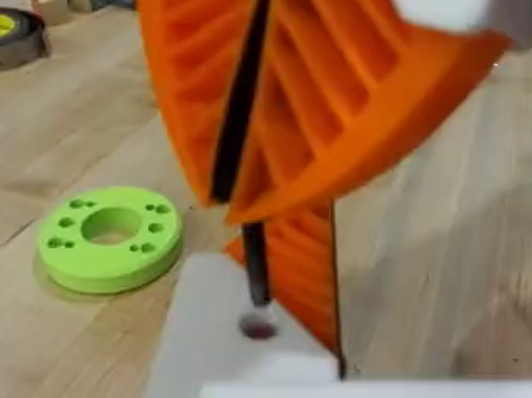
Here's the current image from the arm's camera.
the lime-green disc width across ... 8.7 centimetres
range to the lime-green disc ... 39.3 centimetres
